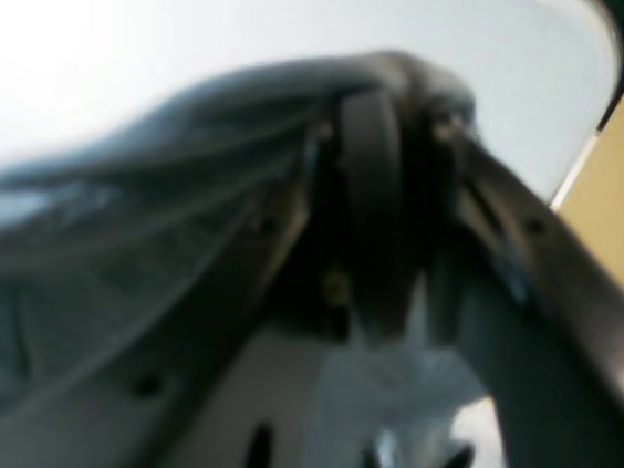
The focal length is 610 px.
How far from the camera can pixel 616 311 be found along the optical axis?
0.065 metres

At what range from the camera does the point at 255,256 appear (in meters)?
0.083

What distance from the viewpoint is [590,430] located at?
2.35 inches

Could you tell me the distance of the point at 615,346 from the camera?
0.061 m

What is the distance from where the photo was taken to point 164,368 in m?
0.067

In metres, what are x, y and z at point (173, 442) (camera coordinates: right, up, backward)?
(-0.012, -0.018, -0.058)

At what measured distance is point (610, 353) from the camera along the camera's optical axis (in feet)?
0.196

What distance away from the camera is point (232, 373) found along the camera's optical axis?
0.068 m

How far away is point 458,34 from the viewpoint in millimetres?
440

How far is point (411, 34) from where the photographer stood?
17.81 inches

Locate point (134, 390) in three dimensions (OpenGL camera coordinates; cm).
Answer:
(-1.7, -1.5, -6.5)
